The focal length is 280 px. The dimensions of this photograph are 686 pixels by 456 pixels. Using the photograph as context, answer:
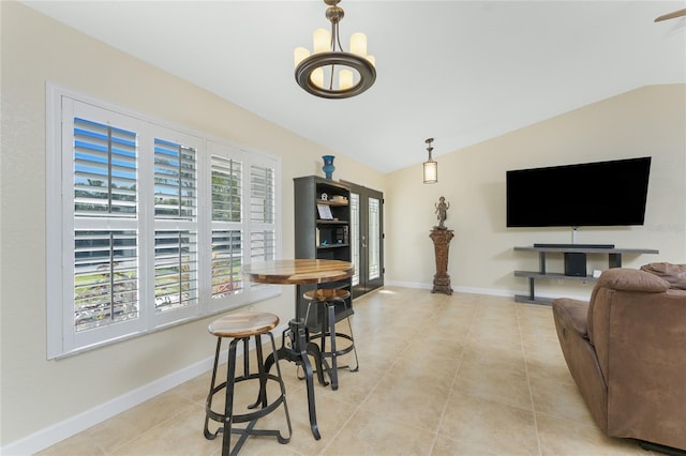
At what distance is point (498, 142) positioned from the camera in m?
4.87

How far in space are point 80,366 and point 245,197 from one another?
1691 millimetres

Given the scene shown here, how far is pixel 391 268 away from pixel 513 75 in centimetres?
401

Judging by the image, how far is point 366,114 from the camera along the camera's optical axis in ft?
10.9

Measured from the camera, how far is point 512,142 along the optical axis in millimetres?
4762

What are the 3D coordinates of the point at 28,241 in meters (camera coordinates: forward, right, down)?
(1.51, -1.72, 0.07)

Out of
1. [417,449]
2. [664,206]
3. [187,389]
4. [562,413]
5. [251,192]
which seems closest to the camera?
[417,449]

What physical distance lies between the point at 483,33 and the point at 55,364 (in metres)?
3.73

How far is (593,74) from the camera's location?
3.25 m

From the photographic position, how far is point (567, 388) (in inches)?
81.4

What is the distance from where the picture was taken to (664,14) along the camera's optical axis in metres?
2.35

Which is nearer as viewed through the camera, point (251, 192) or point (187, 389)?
point (187, 389)

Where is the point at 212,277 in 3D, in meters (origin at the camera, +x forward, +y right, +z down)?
(2.43, -1.15, 0.44)

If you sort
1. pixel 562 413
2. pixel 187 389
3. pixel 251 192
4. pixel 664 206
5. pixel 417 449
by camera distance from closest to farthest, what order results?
pixel 417 449
pixel 562 413
pixel 187 389
pixel 251 192
pixel 664 206

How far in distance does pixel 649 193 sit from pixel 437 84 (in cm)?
366

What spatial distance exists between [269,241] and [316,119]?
4.96 ft

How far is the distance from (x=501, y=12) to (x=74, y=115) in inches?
117

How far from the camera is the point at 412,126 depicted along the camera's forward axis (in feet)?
12.7

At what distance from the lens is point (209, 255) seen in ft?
7.87

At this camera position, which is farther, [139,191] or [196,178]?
[196,178]

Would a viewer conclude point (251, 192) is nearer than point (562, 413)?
No

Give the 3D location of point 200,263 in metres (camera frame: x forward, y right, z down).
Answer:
(2.33, -1.20, 0.30)

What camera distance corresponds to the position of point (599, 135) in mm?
4195
